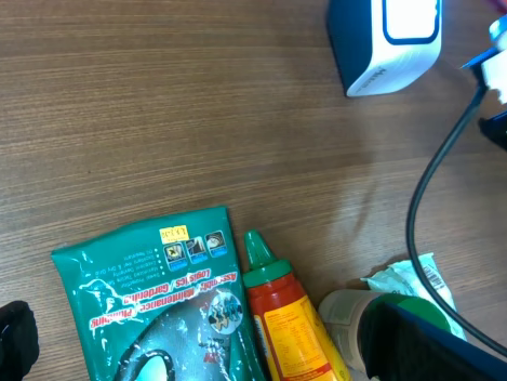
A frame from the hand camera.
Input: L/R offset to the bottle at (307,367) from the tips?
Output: 0.075 metres right.
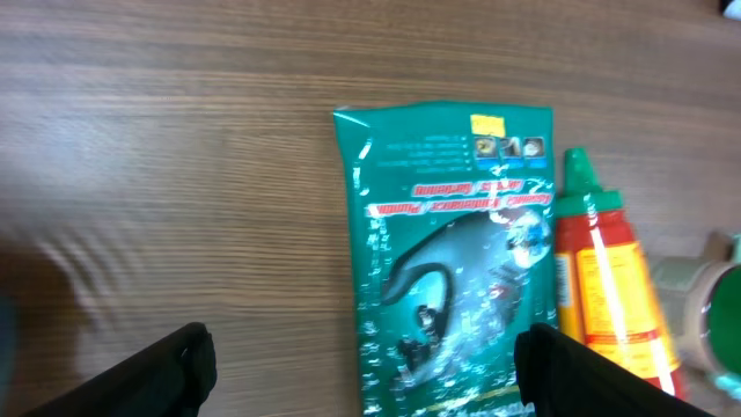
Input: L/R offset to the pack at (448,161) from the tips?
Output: 0.044 metres right.
